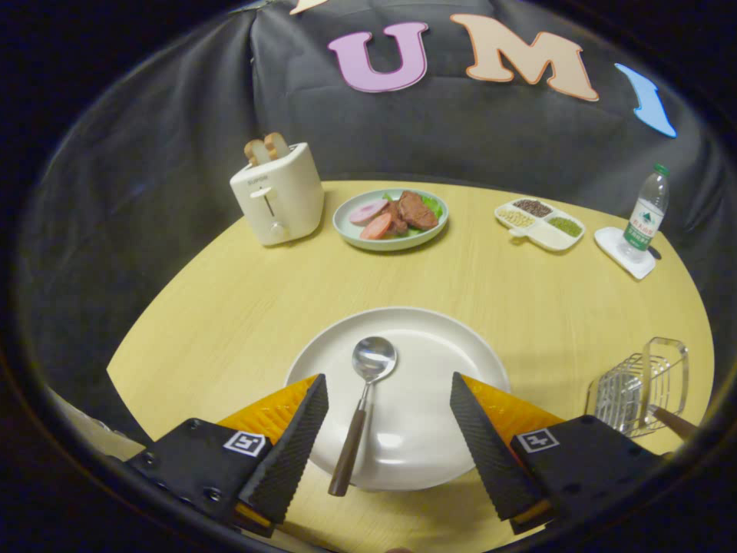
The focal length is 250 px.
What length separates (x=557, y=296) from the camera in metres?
0.268

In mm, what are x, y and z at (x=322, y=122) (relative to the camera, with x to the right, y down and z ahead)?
(-158, -549, 636)

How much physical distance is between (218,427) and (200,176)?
0.909 meters

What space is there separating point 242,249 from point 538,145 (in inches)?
30.14

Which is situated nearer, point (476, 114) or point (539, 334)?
point (539, 334)

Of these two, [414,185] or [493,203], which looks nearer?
[493,203]

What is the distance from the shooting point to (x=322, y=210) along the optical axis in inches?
22.21

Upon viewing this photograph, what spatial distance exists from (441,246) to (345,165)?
0.535m

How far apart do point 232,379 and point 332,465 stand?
0.591ft

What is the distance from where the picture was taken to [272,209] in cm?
40.8

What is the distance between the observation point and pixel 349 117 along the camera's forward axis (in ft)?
1.961

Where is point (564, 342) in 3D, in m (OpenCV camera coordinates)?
(0.224, 0.087, 0.216)

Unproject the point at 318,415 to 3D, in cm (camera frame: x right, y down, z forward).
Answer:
(-2.9, 8.5, 11.5)

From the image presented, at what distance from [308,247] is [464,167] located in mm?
489

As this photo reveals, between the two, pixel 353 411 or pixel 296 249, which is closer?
pixel 353 411

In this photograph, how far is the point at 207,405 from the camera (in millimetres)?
235

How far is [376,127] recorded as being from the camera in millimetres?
601

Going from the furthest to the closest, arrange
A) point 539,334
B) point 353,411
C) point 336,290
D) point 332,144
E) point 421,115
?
point 332,144 → point 421,115 → point 336,290 → point 539,334 → point 353,411

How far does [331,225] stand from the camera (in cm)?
49.9

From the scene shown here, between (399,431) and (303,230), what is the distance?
40.4 cm

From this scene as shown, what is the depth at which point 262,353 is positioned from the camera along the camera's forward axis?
286 millimetres

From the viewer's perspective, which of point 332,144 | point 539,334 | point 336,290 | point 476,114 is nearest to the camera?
point 539,334

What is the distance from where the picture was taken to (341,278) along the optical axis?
36.8cm
